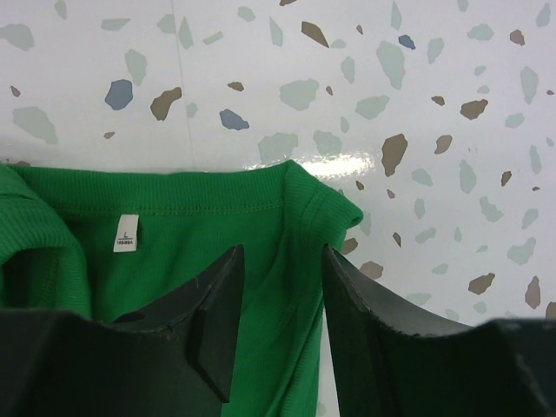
Work out how far point (226, 347) is from the camera's viewpoint. Answer in cm. Format: JSON
Answer: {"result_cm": 10.4}
Estimate the camera's range to point (58, 389). Answer in cm. Format: JSON
Answer: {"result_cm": 3.4}
What's the camera's distance to point (296, 162), in cm? Format: JSON
Answer: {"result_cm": 18.5}
How far is point (274, 221) from me, looking through this camera, in cm? Format: JSON
Answer: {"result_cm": 18.4}
